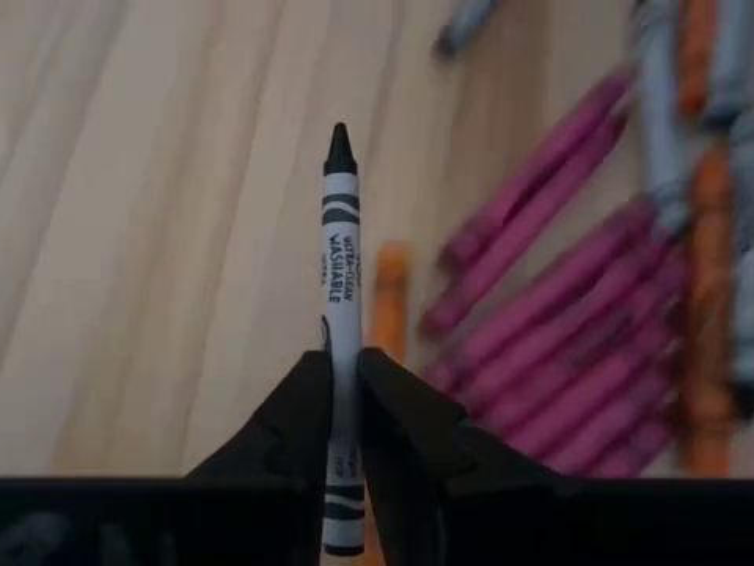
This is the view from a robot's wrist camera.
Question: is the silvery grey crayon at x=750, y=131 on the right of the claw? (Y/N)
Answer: Y

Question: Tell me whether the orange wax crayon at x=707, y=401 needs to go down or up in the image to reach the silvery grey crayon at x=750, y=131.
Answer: up

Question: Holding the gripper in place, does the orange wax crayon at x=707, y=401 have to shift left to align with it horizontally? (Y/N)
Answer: Y

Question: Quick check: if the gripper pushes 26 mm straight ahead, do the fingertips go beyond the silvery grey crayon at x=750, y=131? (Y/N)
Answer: N

